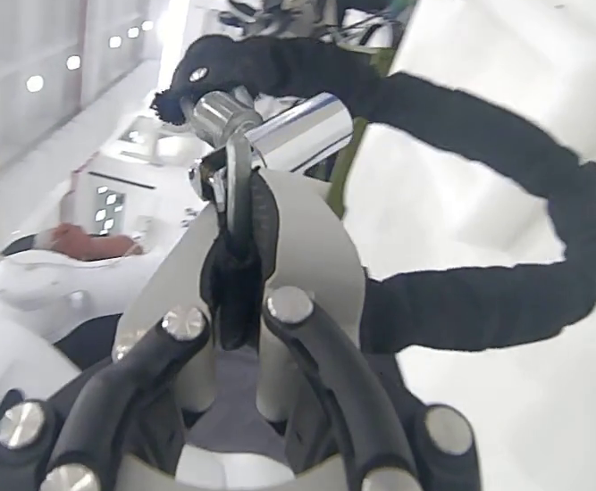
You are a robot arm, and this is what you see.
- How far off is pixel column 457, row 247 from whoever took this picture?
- 0.434 m
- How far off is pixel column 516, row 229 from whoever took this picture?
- 0.354 m
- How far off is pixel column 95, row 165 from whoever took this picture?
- 4.797 m
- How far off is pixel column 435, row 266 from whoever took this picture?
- 0.462 m
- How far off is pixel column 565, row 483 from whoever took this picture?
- 0.278 m
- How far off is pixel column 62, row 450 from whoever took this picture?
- 0.062 m
